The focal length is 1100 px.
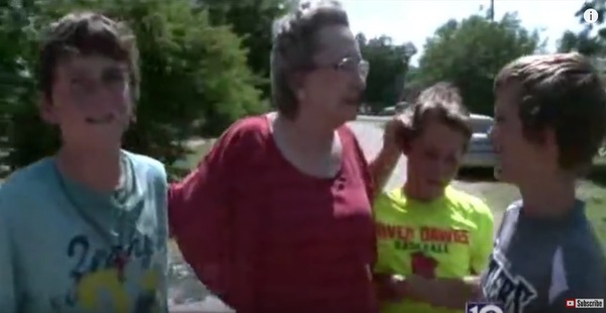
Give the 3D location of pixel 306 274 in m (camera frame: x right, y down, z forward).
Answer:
(0.01, 0.28, 2.63)

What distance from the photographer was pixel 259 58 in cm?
2753

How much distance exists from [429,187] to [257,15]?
30.6m

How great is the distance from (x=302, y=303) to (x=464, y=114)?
72 cm

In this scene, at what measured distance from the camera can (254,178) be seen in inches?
104

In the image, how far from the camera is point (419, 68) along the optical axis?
45.7 m

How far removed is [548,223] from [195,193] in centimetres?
89

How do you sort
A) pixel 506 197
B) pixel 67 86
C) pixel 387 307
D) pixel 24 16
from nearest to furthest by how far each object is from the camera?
pixel 67 86
pixel 387 307
pixel 24 16
pixel 506 197

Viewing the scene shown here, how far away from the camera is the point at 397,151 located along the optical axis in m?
3.04

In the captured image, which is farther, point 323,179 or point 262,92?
point 262,92

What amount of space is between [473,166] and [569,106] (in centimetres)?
942

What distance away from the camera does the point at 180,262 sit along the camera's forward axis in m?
3.86

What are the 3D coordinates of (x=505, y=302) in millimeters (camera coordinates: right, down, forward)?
(398, 287, 2170)

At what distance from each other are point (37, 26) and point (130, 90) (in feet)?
24.7

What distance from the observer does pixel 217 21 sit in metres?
24.8

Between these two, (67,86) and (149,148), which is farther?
(149,148)

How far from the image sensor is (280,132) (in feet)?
8.89

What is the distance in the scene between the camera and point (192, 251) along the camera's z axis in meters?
2.69

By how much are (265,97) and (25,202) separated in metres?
18.3

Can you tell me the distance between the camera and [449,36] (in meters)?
48.4

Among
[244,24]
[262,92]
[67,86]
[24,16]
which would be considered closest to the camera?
[67,86]

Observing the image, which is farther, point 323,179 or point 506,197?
point 506,197

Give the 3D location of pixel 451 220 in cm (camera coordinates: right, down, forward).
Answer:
(40, 17, 300)
